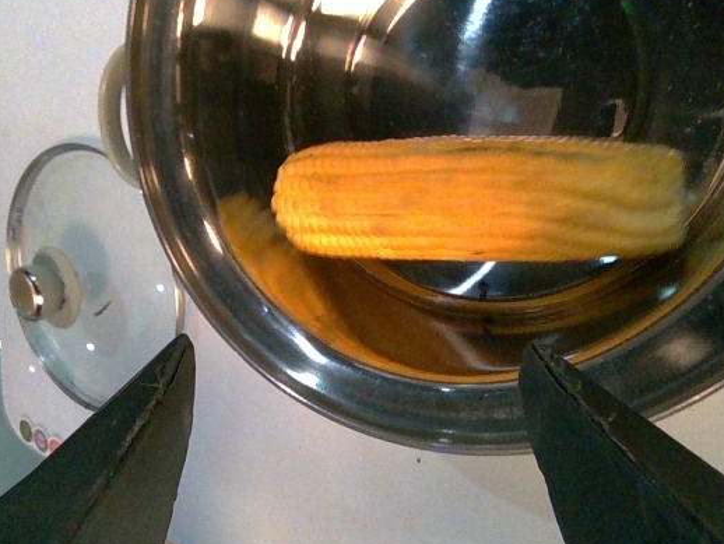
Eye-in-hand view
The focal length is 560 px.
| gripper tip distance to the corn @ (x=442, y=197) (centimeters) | 11.8 |
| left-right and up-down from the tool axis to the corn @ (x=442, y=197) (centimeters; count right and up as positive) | [+4.0, -2.2] |
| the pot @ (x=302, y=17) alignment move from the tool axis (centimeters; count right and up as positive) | [-1.3, +2.5] |
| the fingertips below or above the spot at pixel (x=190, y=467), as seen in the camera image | above |
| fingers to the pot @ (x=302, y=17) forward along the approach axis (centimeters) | 21.2 |
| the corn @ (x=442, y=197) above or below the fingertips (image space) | above |
